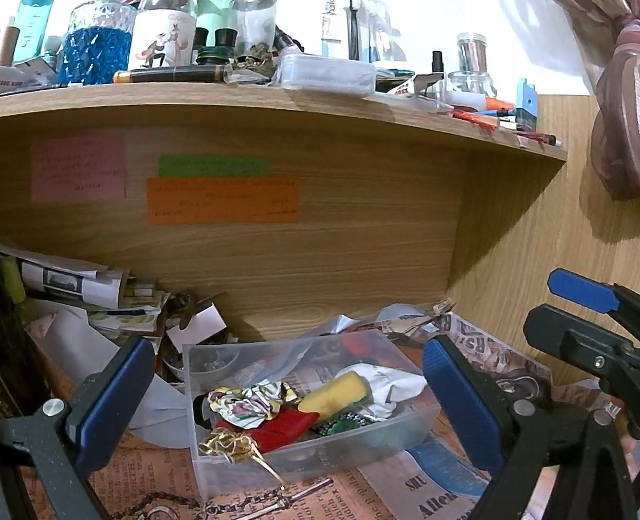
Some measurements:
Between pixel (180, 1) and pixel (302, 240), the one that comes first in depth is pixel (180, 1).
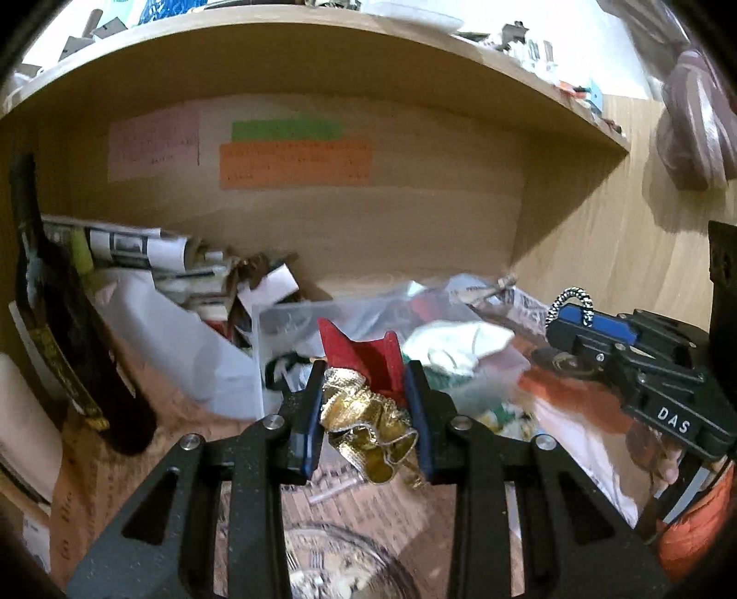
Between pixel (447, 187) and pixel (243, 301), the one that comes first in depth is pixel (243, 301).
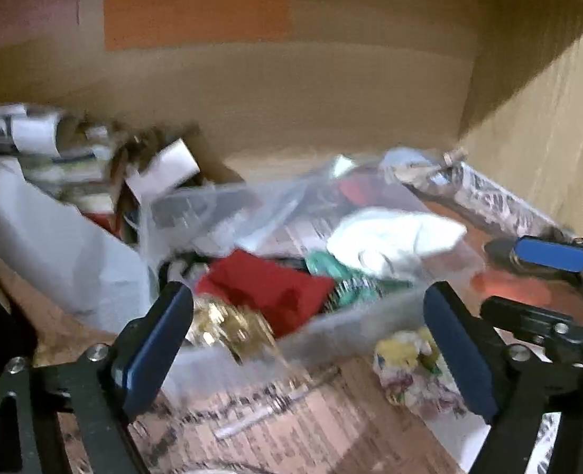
Between pixel (509, 266) and pixel (361, 265), the one that comes first in depth is pixel (361, 265).
